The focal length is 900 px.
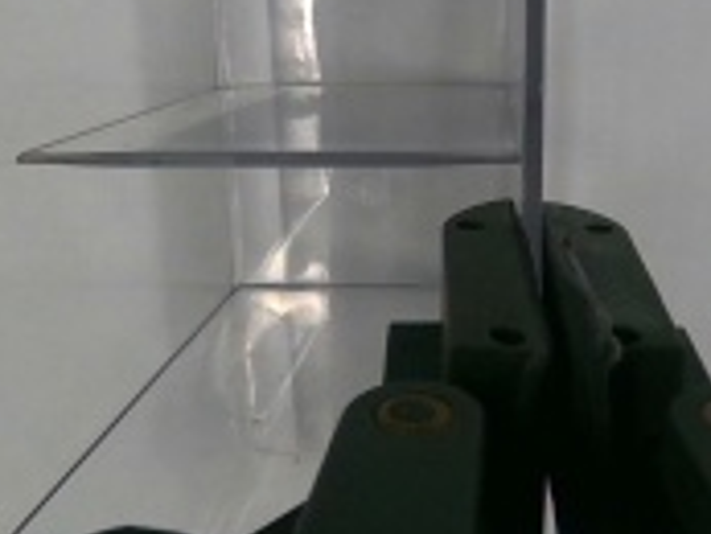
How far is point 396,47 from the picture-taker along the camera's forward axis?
18.5cm

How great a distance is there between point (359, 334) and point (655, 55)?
0.289 ft

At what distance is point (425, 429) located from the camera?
73 mm

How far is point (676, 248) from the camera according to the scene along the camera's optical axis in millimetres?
174

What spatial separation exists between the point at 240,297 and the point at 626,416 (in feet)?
0.46

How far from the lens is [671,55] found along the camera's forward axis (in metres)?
0.16

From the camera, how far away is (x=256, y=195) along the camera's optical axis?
0.20 m

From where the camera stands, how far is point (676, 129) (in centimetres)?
16.7

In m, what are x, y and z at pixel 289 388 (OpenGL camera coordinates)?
(-0.015, -0.029, -0.215)

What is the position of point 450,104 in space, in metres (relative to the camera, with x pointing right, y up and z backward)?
(0.020, 0.033, -0.183)

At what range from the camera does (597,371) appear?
0.264 ft

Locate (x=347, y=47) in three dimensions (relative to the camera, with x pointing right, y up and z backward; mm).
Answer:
(-1, 46, -189)

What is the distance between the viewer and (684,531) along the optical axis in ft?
0.23

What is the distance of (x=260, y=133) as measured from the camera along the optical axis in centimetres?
19.1

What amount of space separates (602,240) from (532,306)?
0.02 metres

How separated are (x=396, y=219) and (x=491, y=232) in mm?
80
